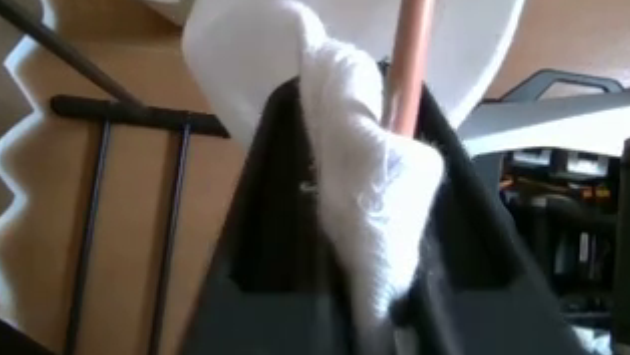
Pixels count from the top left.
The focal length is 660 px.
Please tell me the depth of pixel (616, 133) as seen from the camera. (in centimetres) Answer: I'd estimate 103.9 centimetres.
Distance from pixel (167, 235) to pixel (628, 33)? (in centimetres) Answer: Looks like 101.6 centimetres.
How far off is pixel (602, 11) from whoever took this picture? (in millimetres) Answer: The camera is 1326 millimetres from pixel (602, 11).
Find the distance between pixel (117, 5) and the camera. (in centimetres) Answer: It's 133.9 centimetres away.
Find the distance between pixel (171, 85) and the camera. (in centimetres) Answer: Roughly 132.4 centimetres.
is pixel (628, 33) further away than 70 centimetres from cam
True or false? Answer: true
